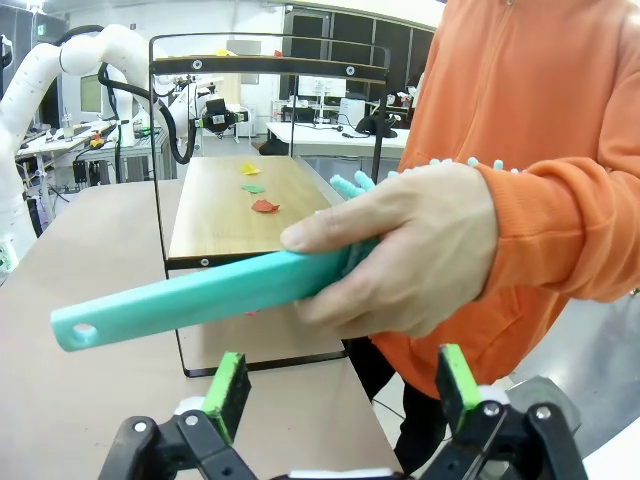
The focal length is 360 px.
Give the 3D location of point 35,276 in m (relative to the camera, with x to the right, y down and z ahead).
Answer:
(-0.537, 0.055, 0.535)

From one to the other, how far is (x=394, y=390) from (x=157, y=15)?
181.20 inches

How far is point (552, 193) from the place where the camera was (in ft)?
0.608

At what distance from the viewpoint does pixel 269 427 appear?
345mm

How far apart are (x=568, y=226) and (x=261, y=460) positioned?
0.329 m

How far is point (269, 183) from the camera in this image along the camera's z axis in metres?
0.543

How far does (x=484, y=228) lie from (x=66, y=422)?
0.444 m

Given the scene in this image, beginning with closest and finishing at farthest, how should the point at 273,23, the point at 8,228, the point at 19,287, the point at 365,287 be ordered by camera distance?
the point at 365,287
the point at 19,287
the point at 8,228
the point at 273,23

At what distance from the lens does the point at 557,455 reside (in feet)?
0.222

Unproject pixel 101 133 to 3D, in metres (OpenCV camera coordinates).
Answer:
(-1.667, -0.880, 2.333)

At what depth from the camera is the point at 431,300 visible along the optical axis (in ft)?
0.613

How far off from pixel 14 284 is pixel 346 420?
626mm

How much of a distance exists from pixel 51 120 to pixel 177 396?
264.78 inches

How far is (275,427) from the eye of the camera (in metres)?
0.346

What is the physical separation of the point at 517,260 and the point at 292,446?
277 millimetres

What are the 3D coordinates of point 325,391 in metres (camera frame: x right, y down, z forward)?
(0.009, 0.167, 0.397)

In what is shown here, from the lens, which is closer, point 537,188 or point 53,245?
point 537,188

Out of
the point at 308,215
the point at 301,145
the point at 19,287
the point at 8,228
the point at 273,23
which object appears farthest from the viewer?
the point at 273,23

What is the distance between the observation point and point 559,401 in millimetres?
901

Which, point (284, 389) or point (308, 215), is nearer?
point (284, 389)

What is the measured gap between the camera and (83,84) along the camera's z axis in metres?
2.722

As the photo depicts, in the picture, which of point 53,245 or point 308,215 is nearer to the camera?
point 308,215

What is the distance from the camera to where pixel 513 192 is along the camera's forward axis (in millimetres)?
184
